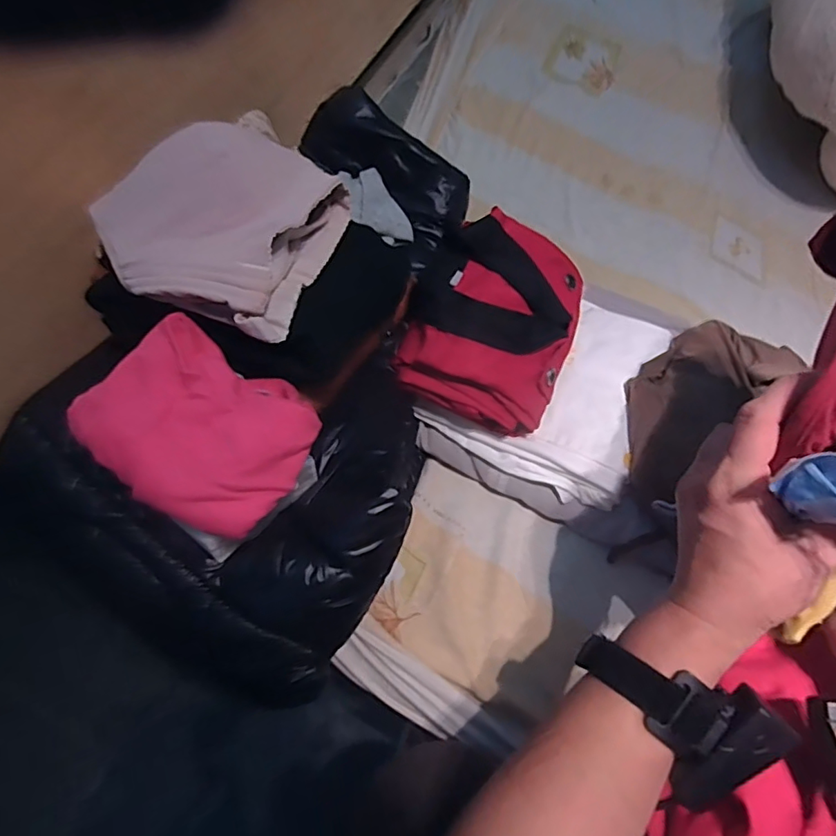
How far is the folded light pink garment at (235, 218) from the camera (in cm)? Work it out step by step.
Edges: (89, 206), (292, 319)
Physical size: about 17.0 cm
Size in the image = sqrt((292 - 89)^2 + (319 - 206)^2) = 232 px
Focal length: about 540 px
Depth = focal length * physical size / size in the image = 540 * 17.0 / 232 = 39.6 cm
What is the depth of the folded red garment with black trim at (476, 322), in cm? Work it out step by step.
Edges: (535, 230), (451, 412)
Physical size: about 19.6 cm
Size in the image = sqrt((535 - 451)^2 + (412 - 230)^2) = 200 px
Depth = focal length * physical size / size in the image = 540 * 19.6 / 200 = 52.9 cm
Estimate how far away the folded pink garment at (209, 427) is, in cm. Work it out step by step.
Edges: (111, 372), (291, 492)
Physical size: about 14.1 cm
Size in the image = sqrt((291 - 111)^2 + (492 - 372)^2) = 216 px
Depth = focal length * physical size / size in the image = 540 * 14.1 / 216 = 35.2 cm
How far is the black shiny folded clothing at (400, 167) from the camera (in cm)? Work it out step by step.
Edges: (324, 100), (448, 233)
Physical size: about 19.7 cm
Size in the image = sqrt((448 - 324)^2 + (233 - 100)^2) = 182 px
Depth = focal length * physical size / size in the image = 540 * 19.7 / 182 = 58.5 cm
